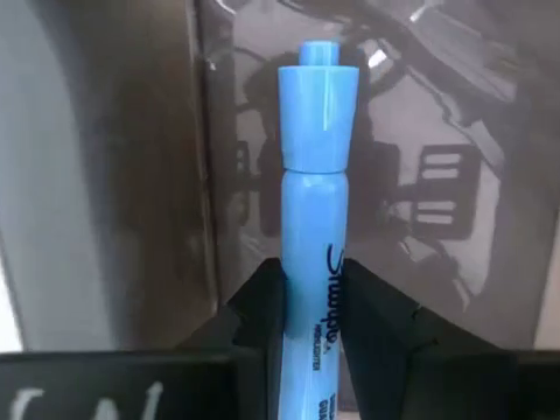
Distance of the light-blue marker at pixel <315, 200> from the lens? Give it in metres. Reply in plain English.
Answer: From where the picture was taken, the light-blue marker at pixel <315, 200> is about 0.087 metres away.
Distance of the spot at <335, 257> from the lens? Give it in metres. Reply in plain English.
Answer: From where the picture was taken, the spot at <335, 257> is about 0.092 metres away.
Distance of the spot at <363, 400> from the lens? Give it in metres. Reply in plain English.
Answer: From where the picture was taken, the spot at <363, 400> is about 0.081 metres away.
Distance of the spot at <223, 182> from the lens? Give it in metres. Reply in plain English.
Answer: From where the picture was taken, the spot at <223, 182> is about 0.130 metres away.
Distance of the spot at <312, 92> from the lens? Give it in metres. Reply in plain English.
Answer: From where the picture was taken, the spot at <312, 92> is about 0.082 metres away.
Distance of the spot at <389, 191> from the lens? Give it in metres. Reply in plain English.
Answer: From where the picture was taken, the spot at <389, 191> is about 0.129 metres away.
